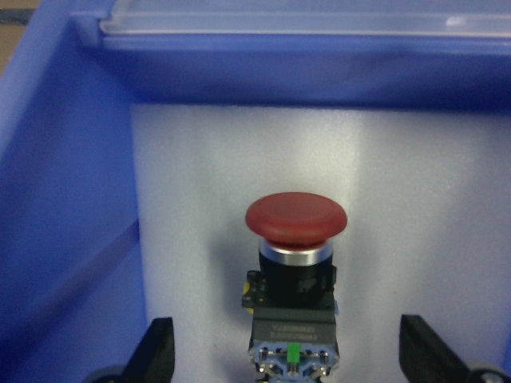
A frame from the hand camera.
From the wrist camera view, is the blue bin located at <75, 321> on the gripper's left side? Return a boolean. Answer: True
